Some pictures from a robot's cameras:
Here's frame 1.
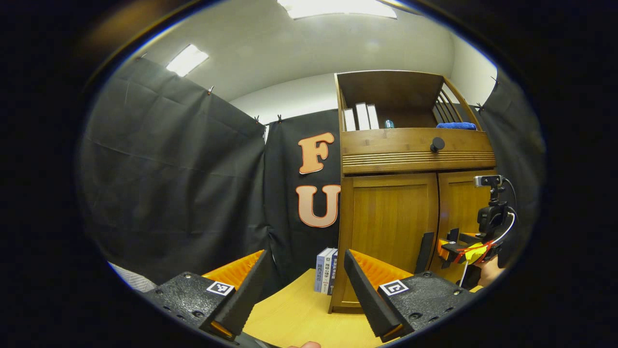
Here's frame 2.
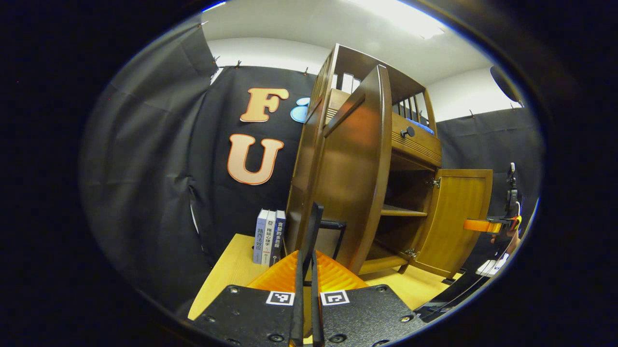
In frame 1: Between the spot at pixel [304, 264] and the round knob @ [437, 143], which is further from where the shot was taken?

the spot at pixel [304, 264]

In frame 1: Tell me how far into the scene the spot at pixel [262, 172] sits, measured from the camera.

116.7 cm

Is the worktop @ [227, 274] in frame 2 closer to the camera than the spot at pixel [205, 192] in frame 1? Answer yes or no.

yes

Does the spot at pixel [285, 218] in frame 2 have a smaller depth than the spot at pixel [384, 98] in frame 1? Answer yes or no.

yes

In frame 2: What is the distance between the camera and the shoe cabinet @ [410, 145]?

44.4 cm

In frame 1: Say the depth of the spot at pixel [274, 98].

210.9 cm

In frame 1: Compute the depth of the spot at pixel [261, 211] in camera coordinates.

105.1 cm

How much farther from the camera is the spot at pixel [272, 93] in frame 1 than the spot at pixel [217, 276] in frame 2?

182.1 cm

